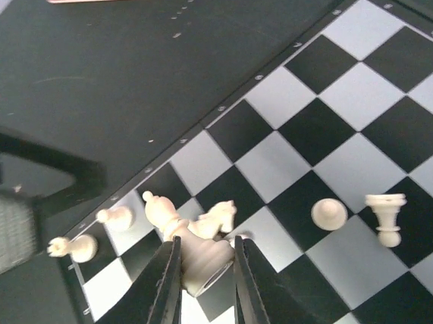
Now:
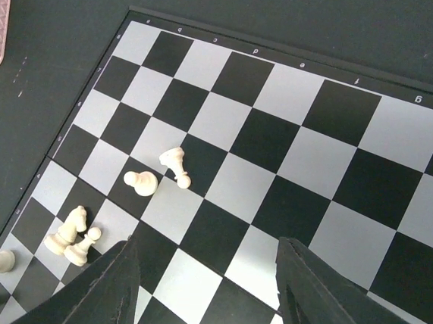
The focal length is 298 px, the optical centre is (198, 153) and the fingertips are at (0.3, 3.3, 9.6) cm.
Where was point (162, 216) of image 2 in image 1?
[337, 264]
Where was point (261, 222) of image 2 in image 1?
out of view
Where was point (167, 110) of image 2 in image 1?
[384, 134]
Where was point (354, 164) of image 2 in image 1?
out of view
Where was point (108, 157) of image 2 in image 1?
[281, 157]
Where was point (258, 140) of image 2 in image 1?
out of view
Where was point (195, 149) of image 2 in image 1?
[415, 202]
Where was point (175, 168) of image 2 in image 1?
[385, 217]
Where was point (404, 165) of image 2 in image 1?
out of view
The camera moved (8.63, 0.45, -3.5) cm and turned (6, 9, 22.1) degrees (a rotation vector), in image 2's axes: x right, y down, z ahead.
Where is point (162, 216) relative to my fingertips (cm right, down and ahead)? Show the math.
Match in image 1: (337, 264)
Lens distortion: small
With the camera's turn undone = (337, 264) rotated by (-6, -9, -22.1) degrees = (324, 240)
Parallax in x = 324 - 162 = 162 px
Pixels from centre = 324 - 198 = 126 px
Depth = (focal length × move right - pixels from centre × move ahead) / parallax = (298 × 8.63 - 126 × (-3.5)) / 162 = (2571.74 - (-441)) / 162 = 3012.74 / 162 = 18.6 cm
Right of the camera = (x - centre x) × depth / focal length = (162 - 198) × 18.6 / 298 = -2.2 cm
Down from the camera = (y - centre y) × depth / focal length = (216 - 153) × 18.6 / 298 = 3.9 cm
From the fingertips = (right, down, depth) - fingertips = (-2.2, 3.9, 18.6) - (0.3, 3.3, 9.6) = (-2.5, 0.6, 9.0) cm
Between the fingers? no
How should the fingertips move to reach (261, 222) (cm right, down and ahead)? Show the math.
Match in image 1: out of view, so can't triangulate
Estimated depth ≈ 16.3 cm
Right of the camera = (x - centre x) × depth / focal length = (261 - 198) × 16.3 / 298 = 3.4 cm
Down from the camera = (y - centre y) × depth / focal length = (222 - 153) × 16.3 / 298 = 3.8 cm
From the fingertips = (right, down, depth) - fingertips = (3.4, 3.8, 16.3) - (0.3, 3.3, 9.6) = (3.1, 0.5, 6.7) cm
Between the fingers? no
